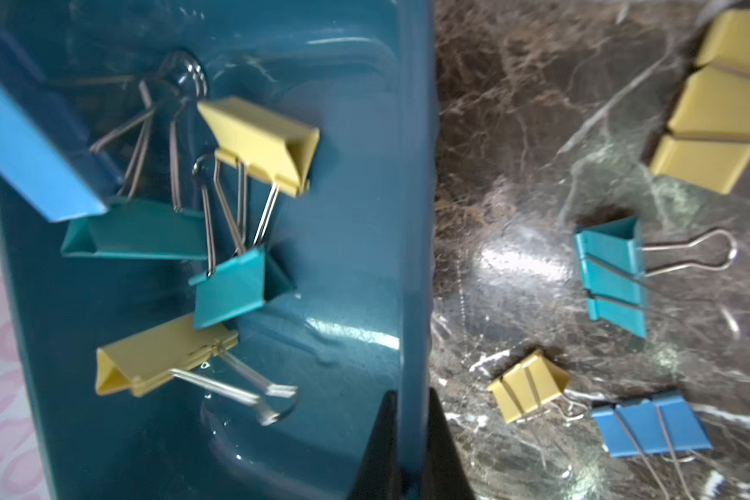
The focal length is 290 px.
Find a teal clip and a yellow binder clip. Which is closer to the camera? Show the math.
Teal clip: at (236, 287), depth ≈ 14.6 cm
Yellow binder clip: at (529, 385), depth ≈ 18.6 cm
Compare the depths: 14.6 < 18.6
Closer to the camera: teal clip
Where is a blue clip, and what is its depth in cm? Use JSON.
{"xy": [635, 414], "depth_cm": 17.5}
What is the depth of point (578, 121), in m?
0.126
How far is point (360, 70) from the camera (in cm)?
11.7
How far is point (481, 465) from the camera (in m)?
0.274
